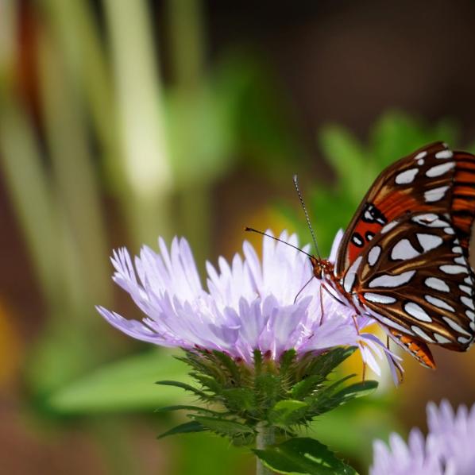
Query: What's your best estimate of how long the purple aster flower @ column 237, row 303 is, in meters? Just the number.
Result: 0.055
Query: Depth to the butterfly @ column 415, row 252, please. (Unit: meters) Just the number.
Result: 0.334
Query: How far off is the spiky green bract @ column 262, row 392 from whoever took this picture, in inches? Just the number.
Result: 11.5
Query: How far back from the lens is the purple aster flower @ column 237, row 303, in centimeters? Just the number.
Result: 31.0
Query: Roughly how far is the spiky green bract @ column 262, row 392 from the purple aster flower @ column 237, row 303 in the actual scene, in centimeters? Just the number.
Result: 2.4
